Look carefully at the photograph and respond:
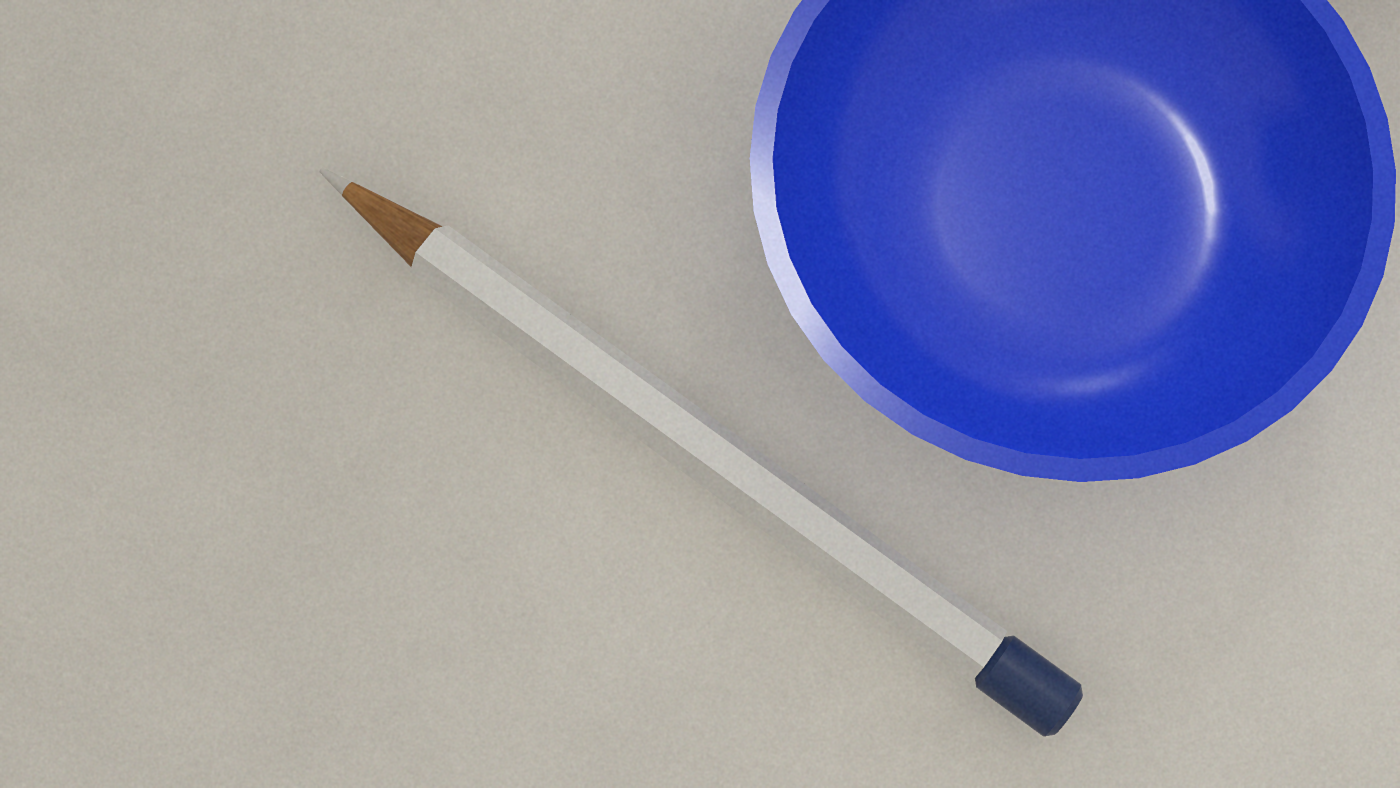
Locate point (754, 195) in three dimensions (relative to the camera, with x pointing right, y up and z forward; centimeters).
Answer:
(0.7, 2.6, 25.1)

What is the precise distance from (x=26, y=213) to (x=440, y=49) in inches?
2.50

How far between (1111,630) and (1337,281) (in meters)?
0.055

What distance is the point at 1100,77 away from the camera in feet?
0.898

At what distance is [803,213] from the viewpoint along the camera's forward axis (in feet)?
0.852

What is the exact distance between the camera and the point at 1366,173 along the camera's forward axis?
253 mm

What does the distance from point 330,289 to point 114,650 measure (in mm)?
58

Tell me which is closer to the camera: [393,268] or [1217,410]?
[1217,410]

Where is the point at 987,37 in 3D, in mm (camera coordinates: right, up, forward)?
(41, 51, 274)

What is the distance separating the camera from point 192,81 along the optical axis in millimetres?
278

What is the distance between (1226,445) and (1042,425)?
0.024 meters

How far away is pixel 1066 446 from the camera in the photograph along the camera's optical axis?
0.250 meters

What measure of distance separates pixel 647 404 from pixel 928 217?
0.158 ft

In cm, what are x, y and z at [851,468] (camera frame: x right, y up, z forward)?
(2.1, -1.0, 26.5)

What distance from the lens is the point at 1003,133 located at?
0.891 ft

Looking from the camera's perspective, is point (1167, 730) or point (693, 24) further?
point (693, 24)

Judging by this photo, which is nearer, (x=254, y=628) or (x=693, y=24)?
(x=254, y=628)

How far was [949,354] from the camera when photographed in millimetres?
263

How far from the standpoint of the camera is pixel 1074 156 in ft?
0.889

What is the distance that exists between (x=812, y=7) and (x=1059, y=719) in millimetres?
100

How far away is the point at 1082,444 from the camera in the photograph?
0.251m
